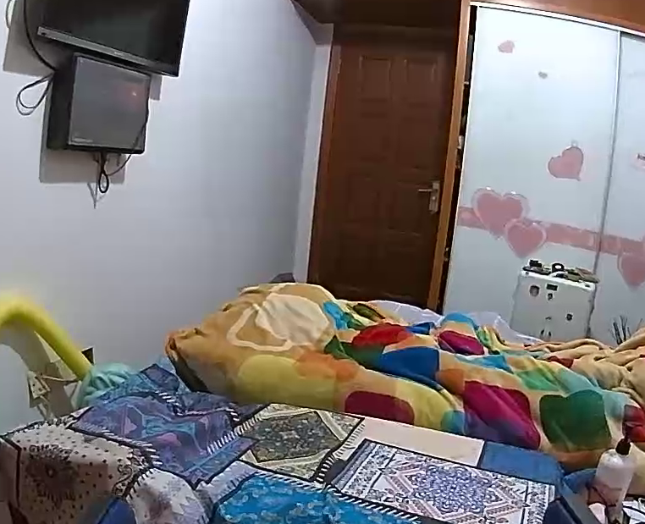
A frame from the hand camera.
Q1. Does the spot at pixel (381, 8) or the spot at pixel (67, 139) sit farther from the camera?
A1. the spot at pixel (381, 8)

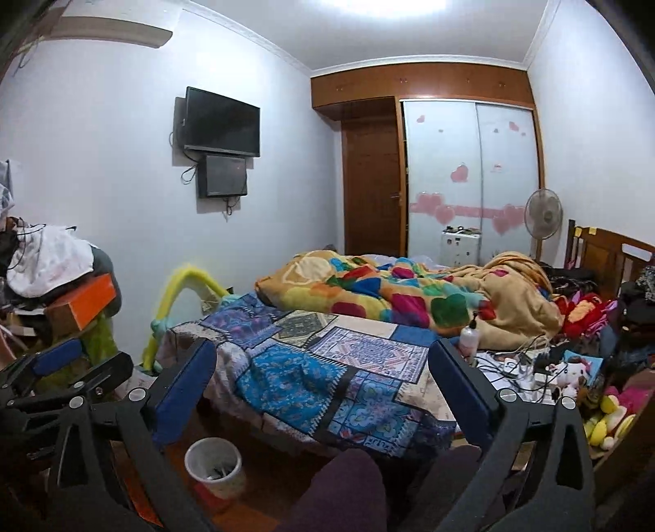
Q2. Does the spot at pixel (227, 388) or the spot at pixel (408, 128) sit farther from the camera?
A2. the spot at pixel (408, 128)

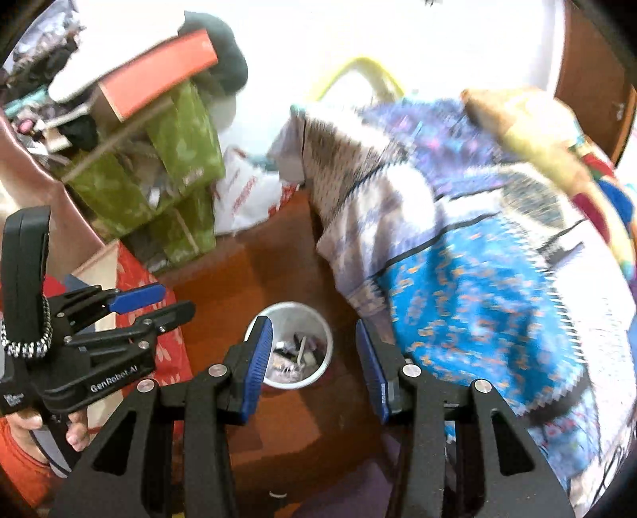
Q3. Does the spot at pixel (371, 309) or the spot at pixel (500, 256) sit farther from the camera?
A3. the spot at pixel (371, 309)

